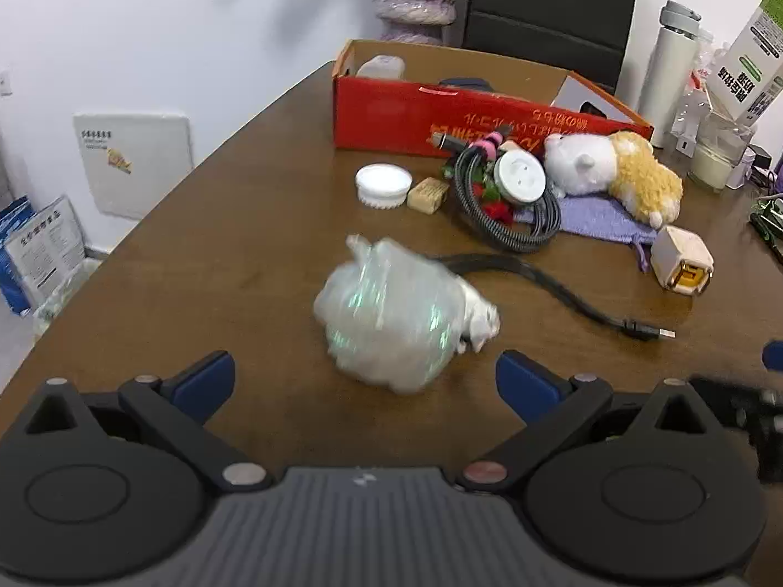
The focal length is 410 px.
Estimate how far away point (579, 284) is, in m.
0.25
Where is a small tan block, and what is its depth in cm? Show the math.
Pixel: (428, 195)
Edge pixels: (412, 187), (443, 201)
Apparent size = √((443 − 412)² + (201 − 187)²) = 34 px
Physical size ≈ 2.5 cm
Depth = focal length × physical size / apparent size = 410 × 2.5 / 34 = 30.1 cm
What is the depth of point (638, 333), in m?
0.20
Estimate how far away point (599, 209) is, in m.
0.32
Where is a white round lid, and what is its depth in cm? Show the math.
Pixel: (383, 184)
Edge pixels: (355, 186), (411, 186)
Apparent size = 411 − 355 = 56 px
Physical size ≈ 4.0 cm
Depth = focal length × physical size / apparent size = 410 × 4.0 / 56 = 29.3 cm
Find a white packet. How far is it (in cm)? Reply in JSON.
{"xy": [381, 66], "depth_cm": 40.2}
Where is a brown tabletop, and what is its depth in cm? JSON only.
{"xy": [240, 242], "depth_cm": 25.7}
